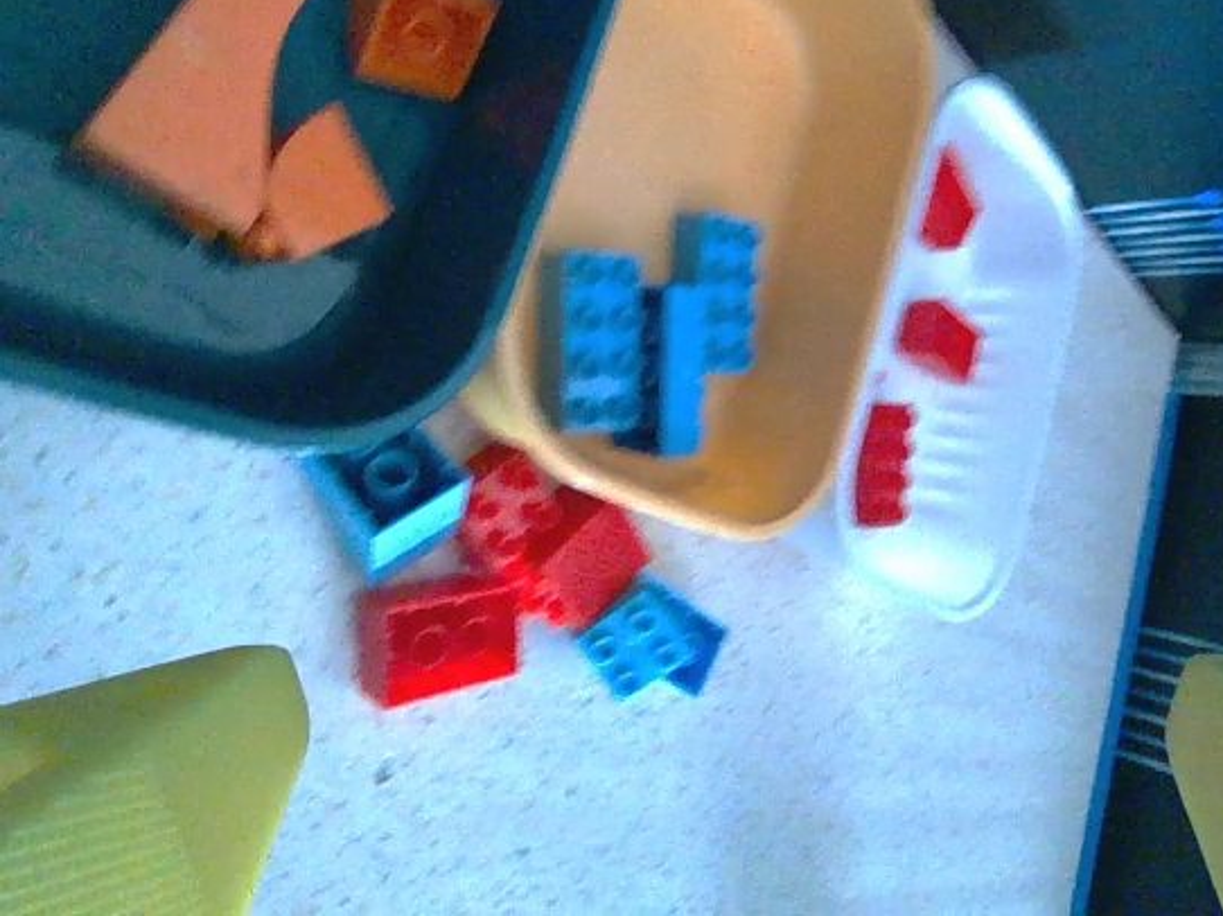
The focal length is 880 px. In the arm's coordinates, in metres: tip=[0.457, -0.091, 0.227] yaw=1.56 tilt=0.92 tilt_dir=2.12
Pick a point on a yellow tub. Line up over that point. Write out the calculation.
Yellow tub: at (763, 75)
Going straight down, the gripper lands at: (162, 481)
Offset right in the image ≈ 0.233 m
Offset up in the image ≈ 0.158 m
Image right, in the arm's axes = (cos(yaw), sin(yaw)) = (cos(1.56), sin(1.56)) = (0.011, 1.000)
Image up, in the arm's axes = (-sin(yaw), cos(yaw)) = (-1.000, 0.011)
Move = offset right · image right + offset up · image up = 0.233 · (0.011, 1.000) + 0.158 · (-1.000, 0.011) = (-0.155, 0.235) m
Target = tip + move = (0.457, -0.091) + (-0.155, 0.235) = (0.302, 0.144) m
Distance to move = √((-0.155)² + 0.235²) = 0.282 m
Lined up before the move (within 0.02 m)? 0.282 ≥ 0.02, so no
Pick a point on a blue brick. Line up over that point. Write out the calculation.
Blue brick: at (393, 497)
Going straight down, the gripper lands at: (162, 481)
Offset right in the image ≈ 0.051 m
Offset up in the image ≈ -0.006 m
Image right, in the arm's axes = (cos(yaw), sin(yaw)) = (cos(1.56), sin(1.56)) = (0.011, 1.000)
Image up, in the arm's axes = (-sin(yaw), cos(yaw)) = (-1.000, 0.011)
Move = offset right · image right + offset up · image up = 0.051 · (0.011, 1.000) + (-0.006) · (-1.000, 0.011) = (0.007, 0.051) m
Target = tip + move = (0.457, -0.091) + (0.007, 0.051) = (0.464, -0.040) m
Distance to move = √(0.007² + 0.051²) = 0.051 m
Lined up before the move (within 0.02 m)? 0.051 ≥ 0.02, so no
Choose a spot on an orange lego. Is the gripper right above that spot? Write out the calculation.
Orange lego: at (423, 12)
Going straight down, the gripper lands at: (162, 481)
Offset right in the image ≈ 0.060 m
Offset up in the image ≈ 0.134 m
Image right, in the arm's axes = (cos(yaw), sin(yaw)) = (cos(1.56), sin(1.56)) = (0.011, 1.000)
Image up, in the arm's axes = (-sin(yaw), cos(yaw)) = (-1.000, 0.011)
Move = offset right · image right + offset up · image up = 0.060 · (0.011, 1.000) + 0.134 · (-1.000, 0.011) = (-0.133, 0.061) m
Target = tip + move = (0.457, -0.091) + (-0.133, 0.061) = (0.324, -0.030) m
Distance to move = √((-0.133)² + 0.061²) = 0.146 m
Lined up (within 0.02 m)? 0.146 ≥ 0.02, so no
